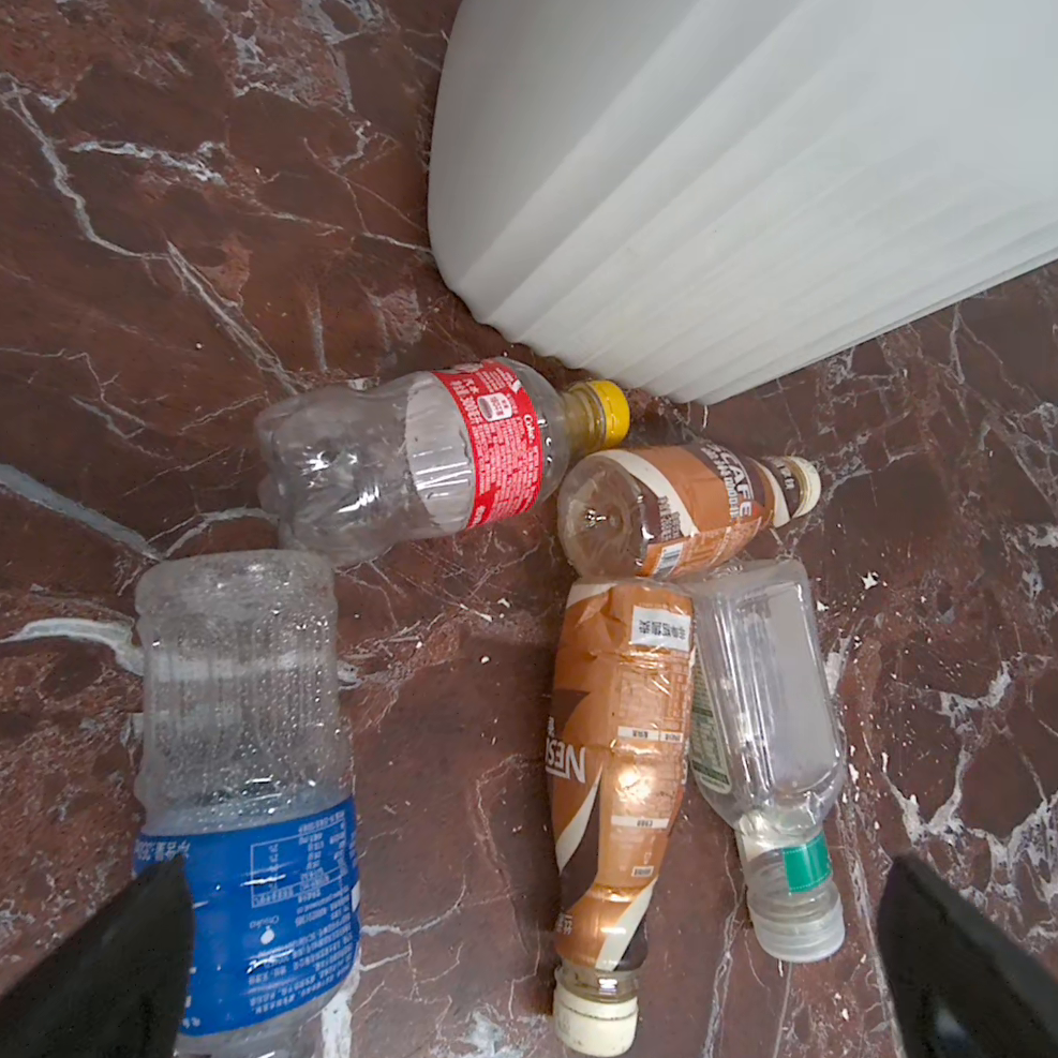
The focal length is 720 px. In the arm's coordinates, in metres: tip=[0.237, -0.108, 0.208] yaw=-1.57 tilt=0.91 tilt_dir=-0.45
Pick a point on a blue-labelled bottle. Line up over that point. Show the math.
Blue-labelled bottle: pixel (249, 739)
Going straight down, the gripper lands at: (294, 830)
Error right in the picture ≈ -0.015 m
Error up in the picture ≈ 0.024 m
Picture right, in the arm's axes = (cos(yaw), sin(yaw)) = (cos(-1.57), sin(-1.57)) = (0.001, -1.000)
Picture up, in the arm's axes = (-sin(yaw), cos(yaw)) = (1.000, 0.001)
Move = error right · picture right + error up · picture up = -0.015 · (0.001, -1.000) + 0.024 · (1.000, 0.001) = (0.024, 0.015) m
Goal = tip + move = (0.237, -0.108) + (0.024, 0.015) = (0.261, -0.093) m
Distance to move = √(0.024² + 0.015²) = 0.028 m
Lined up to begin with (within 0.02 m)? 0.028 ≥ 0.02, so no
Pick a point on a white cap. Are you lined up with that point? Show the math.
White cap: pixel (598, 1024)
Going straight down, the gripper lands at: (294, 830)
Error right in the picture ≈ 0.123 m
Error up in the picture ≈ -0.070 m
Picture right, in the arm's axes = (cos(yaw), sin(yaw)) = (cos(-1.57), sin(-1.57)) = (0.001, -1.000)
Picture up, in the arm's axes = (-sin(yaw), cos(yaw)) = (1.000, 0.001)
Move = error right · picture right + error up · picture up = 0.123 · (0.001, -1.000) + (-0.070) · (1.000, 0.001) = (-0.070, -0.123) m
Goal = tip + move = (0.237, -0.108) + (-0.070, -0.123) = (0.167, -0.231) m
Distance to move = √((-0.070)² + (-0.123)²) = 0.142 m
Lined up (within 0.02 m)? 0.142 ≥ 0.02, so no
